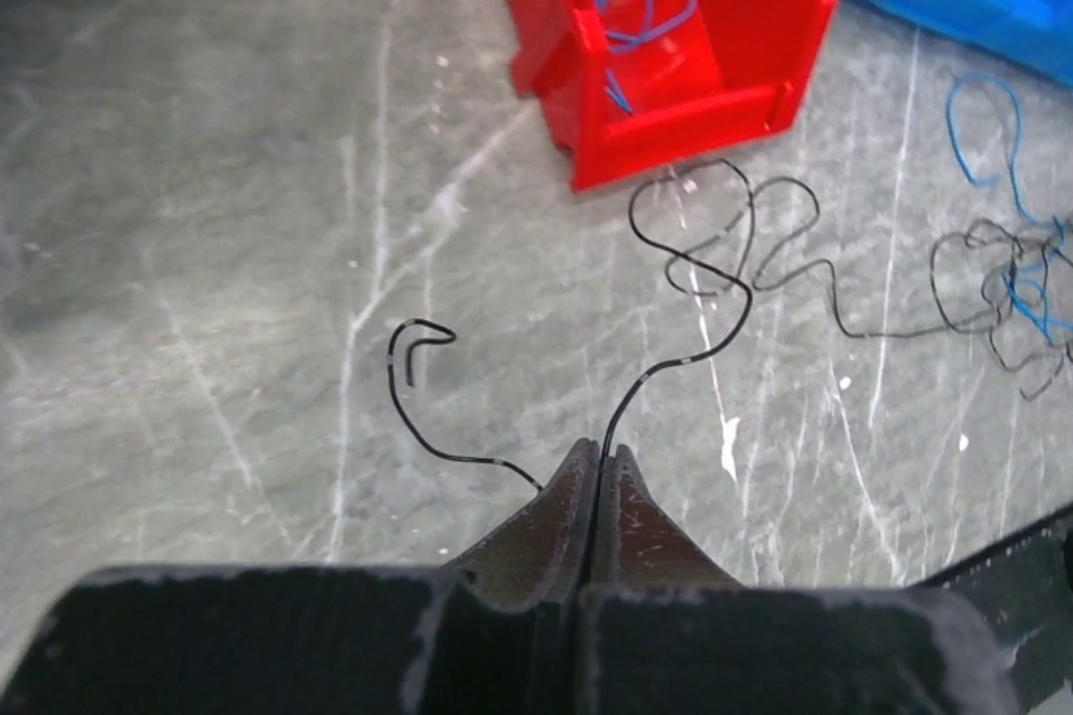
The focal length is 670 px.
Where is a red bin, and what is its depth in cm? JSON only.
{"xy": [734, 53], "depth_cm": 32.6}
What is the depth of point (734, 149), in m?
0.35
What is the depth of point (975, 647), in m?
0.03
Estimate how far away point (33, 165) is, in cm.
22.7
